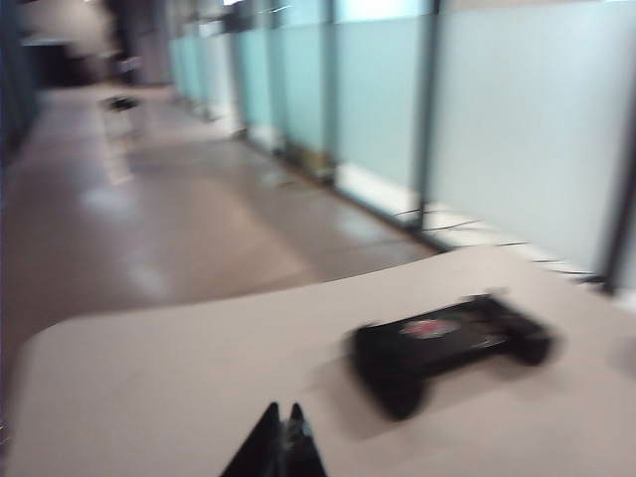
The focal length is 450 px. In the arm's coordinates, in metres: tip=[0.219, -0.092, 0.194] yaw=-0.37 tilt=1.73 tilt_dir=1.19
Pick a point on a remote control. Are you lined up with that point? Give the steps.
Remote control: pixel (447, 349)
Spot straight below the gripper: below the image
Error right in the image ≈ 0.125 m
Error up in the image ≈ 0.334 m
Image right, in the arm's axes = (cos(yaw), sin(yaw)) = (cos(-0.37), sin(-0.37)) = (0.932, -0.362)
Image up, in the arm's axes = (-sin(yaw), cos(yaw)) = (0.362, 0.932)
Move = error right × image right + error up × image up = 0.125 × (0.932, -0.362) + 0.334 × (0.362, 0.932) = (0.237, 0.266) m
Goal = tip + move = (0.219, -0.092) + (0.237, 0.266) = (0.456, 0.174) m
Length of the move = √(0.237² + 0.266²) = 0.356 m
Lined up (within 0.02 m)? 0.356 ≥ 0.02, so no
